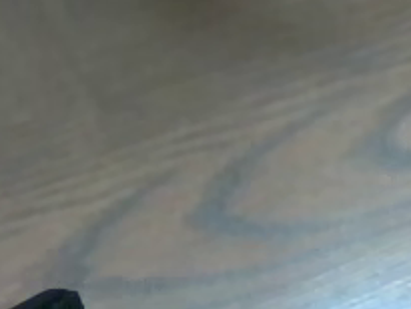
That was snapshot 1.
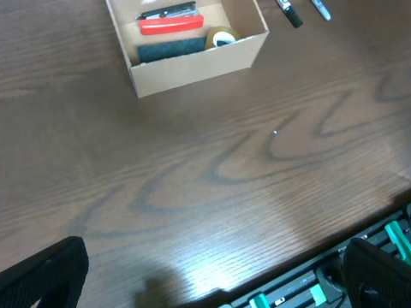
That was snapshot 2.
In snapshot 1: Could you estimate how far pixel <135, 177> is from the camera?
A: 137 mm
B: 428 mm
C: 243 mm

B

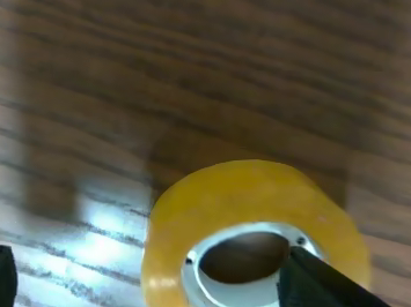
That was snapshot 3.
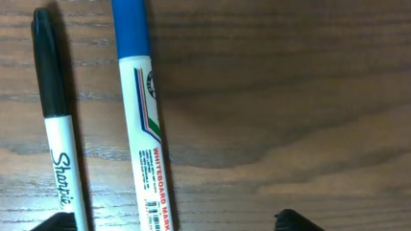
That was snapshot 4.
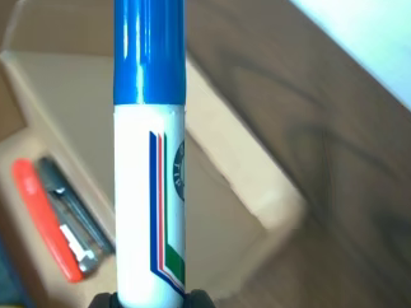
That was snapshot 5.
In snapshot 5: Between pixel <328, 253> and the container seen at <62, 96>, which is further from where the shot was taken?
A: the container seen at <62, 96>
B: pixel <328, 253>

B

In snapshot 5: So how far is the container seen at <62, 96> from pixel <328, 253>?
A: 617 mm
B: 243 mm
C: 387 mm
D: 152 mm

B

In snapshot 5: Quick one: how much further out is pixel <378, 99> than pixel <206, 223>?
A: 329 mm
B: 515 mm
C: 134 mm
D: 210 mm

C

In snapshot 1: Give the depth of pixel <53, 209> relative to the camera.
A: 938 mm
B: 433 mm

B

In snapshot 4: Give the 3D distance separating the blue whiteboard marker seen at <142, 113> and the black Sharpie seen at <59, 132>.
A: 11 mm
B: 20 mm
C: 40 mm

C

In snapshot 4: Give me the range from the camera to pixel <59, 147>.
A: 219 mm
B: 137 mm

B

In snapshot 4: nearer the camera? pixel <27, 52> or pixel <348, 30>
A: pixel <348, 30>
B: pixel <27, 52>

B

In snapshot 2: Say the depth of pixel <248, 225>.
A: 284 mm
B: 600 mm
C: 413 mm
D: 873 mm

C

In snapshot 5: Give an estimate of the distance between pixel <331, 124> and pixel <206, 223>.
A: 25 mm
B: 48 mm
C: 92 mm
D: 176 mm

D

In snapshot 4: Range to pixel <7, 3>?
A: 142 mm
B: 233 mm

A

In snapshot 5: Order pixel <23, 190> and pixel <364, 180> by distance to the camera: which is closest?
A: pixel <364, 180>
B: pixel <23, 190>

B

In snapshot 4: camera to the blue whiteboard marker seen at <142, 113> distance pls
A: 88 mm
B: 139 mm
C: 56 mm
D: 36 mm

B

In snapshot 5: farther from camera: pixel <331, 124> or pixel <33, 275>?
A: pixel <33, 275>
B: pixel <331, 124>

B

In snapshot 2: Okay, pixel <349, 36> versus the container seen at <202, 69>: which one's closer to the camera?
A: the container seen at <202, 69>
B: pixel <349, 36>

A

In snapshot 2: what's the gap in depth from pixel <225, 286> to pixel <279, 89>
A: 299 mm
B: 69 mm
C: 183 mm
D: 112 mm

B

